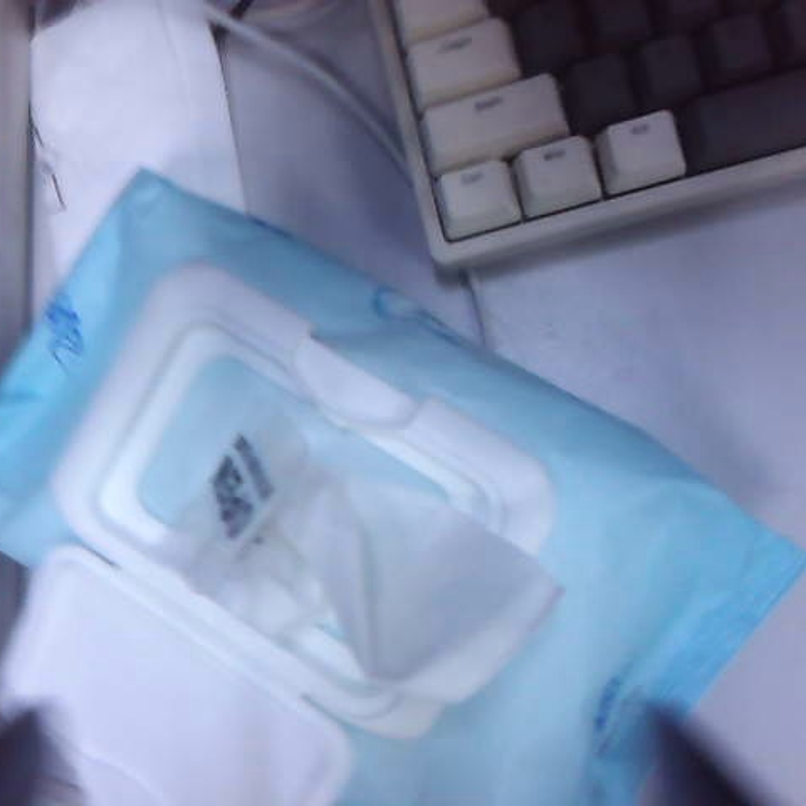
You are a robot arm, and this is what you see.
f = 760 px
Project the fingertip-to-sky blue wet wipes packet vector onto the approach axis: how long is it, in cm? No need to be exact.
approximately 8 centimeters
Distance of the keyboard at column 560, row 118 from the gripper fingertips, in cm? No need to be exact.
approximately 18 centimeters
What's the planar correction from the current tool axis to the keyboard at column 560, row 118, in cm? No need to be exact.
right by 5 centimeters, up by 4 centimeters
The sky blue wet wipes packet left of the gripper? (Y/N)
N
